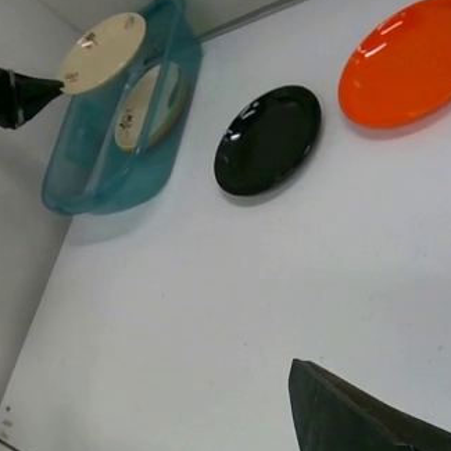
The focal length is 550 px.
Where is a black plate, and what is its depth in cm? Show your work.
Position in the image: (269, 138)
Edges: (222, 187), (314, 95)
Apparent size = √((314 - 222)² + (187 - 95)²) = 130 px
True size ≈ 14.8 cm
Depth = focal length × true size / apparent size = 550 × 14.8 / 130 = 62.6 cm
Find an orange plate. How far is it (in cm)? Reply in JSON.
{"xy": [428, 50], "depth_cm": 54.4}
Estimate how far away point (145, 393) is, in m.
0.661
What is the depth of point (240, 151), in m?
0.692
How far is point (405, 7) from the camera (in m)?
0.571
